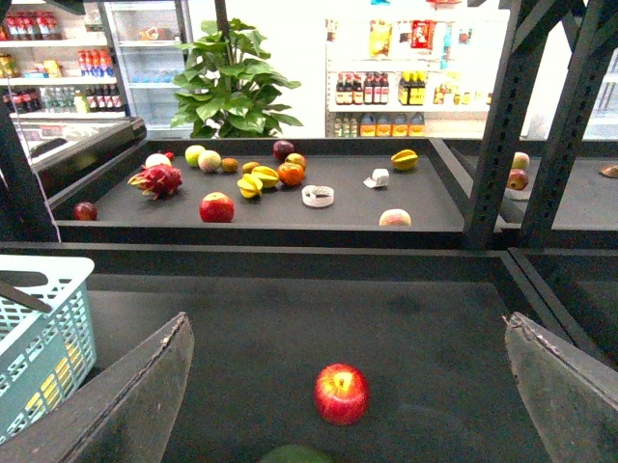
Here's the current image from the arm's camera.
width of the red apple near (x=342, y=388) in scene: 3.1 inches
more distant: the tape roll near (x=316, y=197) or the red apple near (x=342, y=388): The tape roll
